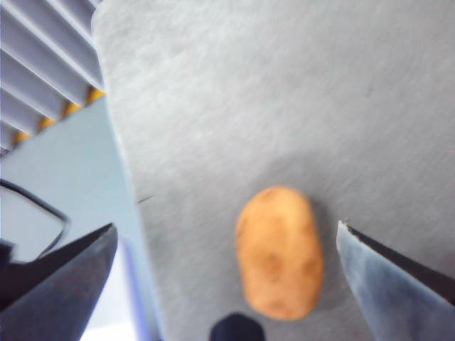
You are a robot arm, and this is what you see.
What's the potato's width? Answer: 5.9 centimetres
Could you tell me how long the potato is in the real world? Answer: 9.2 centimetres
